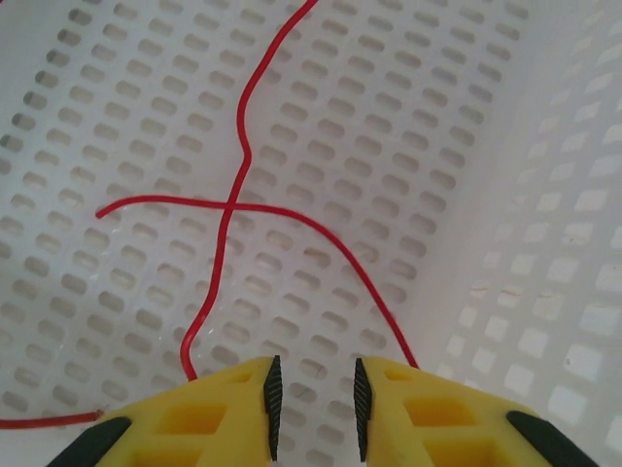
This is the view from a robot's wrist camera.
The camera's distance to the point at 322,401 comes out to 14.0 centimeters.
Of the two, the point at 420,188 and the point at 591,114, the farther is the point at 420,188.
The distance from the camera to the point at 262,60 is 15.0 centimeters.
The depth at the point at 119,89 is 15.0 centimeters.
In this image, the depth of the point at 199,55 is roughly 15.1 centimeters.
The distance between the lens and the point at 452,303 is 13.9 centimeters.
